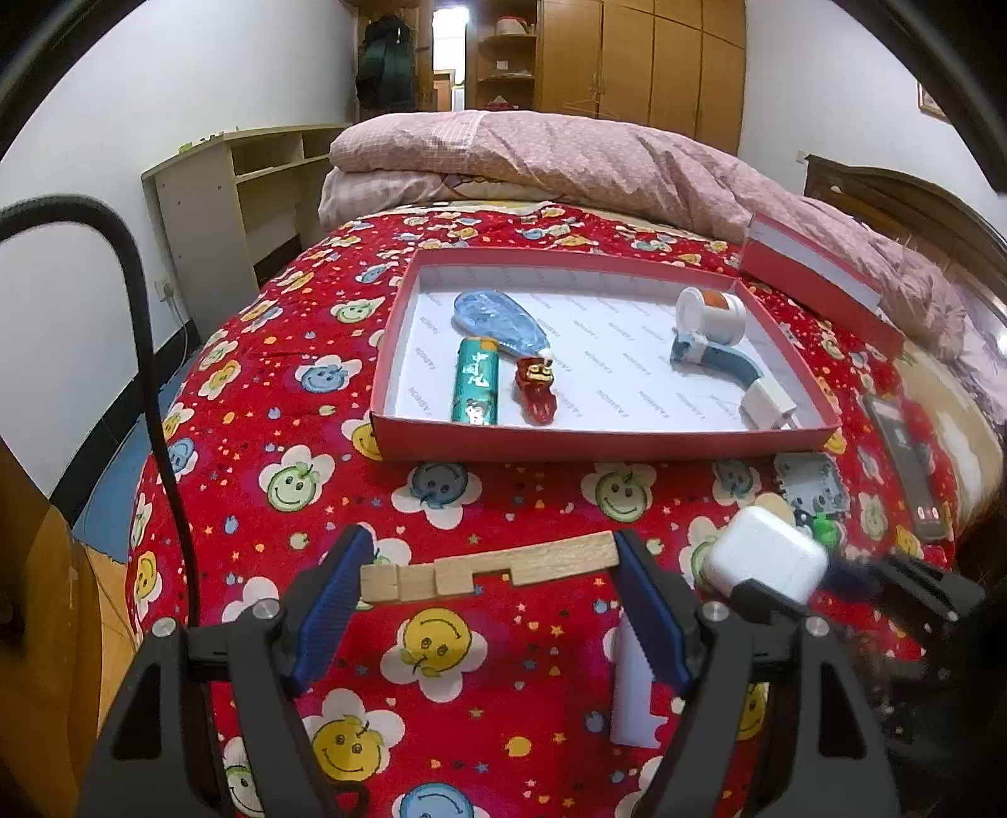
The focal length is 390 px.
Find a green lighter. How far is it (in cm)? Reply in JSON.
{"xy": [476, 387], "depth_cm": 20.0}
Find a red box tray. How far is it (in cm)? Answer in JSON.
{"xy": [598, 443], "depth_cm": 16.7}
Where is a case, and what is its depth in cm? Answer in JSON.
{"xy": [764, 559], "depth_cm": 12.3}
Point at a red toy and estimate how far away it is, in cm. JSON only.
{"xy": [535, 391], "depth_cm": 20.5}
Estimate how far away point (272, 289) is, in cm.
34.3
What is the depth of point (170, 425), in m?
0.20
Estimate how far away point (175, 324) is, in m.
1.04
